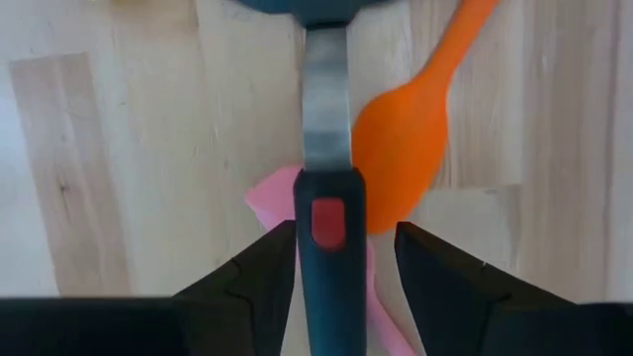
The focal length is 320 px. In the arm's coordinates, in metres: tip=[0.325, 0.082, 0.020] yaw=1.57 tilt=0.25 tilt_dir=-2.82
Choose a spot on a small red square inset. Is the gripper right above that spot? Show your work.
Small red square inset: pixel (328, 222)
Where the gripper would land: (347, 230)
Gap right in the picture ≈ -0.007 m
Gap up in the picture ≈ 0.002 m
Picture right, in the arm's axes = (cos(yaw), sin(yaw)) = (cos(1.57), sin(1.57)) = (0.001, 1.000)
Picture up, in the arm's axes = (-sin(yaw), cos(yaw)) = (-1.000, 0.001)
Move = gap right × picture right + gap up × picture up = -0.007 × (0.001, 1.000) + 0.002 × (-1.000, 0.001) = (-0.002, -0.007) m
Goal = tip + move = (0.325, 0.082) + (-0.002, -0.007) = (0.323, 0.075) m
Distance to move = √((-0.002)² + (-0.007)²) = 0.007 m
Lined up (within 0.02 m)? 0.007 < 0.02, so yes
